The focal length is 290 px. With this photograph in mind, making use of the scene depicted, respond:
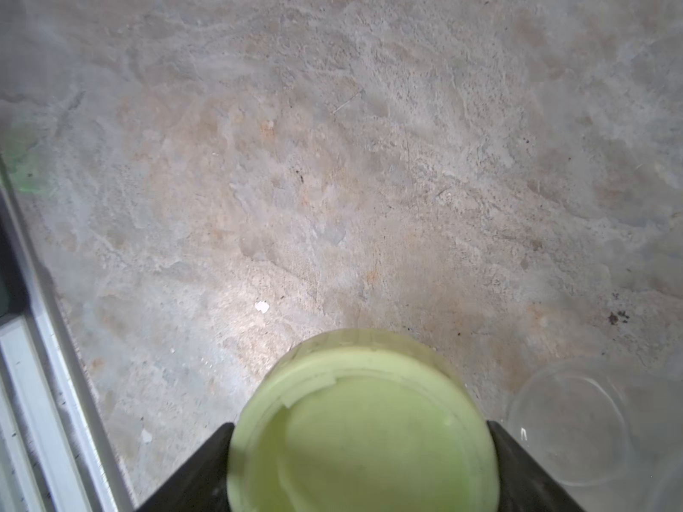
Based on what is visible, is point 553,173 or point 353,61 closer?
point 553,173

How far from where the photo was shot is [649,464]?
15.2 centimetres

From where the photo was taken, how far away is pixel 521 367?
167 mm

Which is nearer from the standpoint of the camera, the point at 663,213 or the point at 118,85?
the point at 663,213

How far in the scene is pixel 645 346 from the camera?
0.160 meters

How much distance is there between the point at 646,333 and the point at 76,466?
0.371m

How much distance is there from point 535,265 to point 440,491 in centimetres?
14.4

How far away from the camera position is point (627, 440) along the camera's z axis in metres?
0.155

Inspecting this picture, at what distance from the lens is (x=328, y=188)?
0.195m

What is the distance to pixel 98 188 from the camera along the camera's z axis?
21.5cm

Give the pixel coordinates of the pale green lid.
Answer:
(363, 399)

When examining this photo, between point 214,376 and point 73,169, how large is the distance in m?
0.174

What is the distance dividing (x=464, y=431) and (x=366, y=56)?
0.215 meters

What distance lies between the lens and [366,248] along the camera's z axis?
0.614ft

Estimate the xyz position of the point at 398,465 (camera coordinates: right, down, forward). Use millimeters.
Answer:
(17, 57, 80)

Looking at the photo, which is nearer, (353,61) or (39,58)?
(353,61)

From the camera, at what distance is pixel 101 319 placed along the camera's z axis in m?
0.203

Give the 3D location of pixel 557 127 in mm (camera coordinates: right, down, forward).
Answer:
(139, -76, 182)
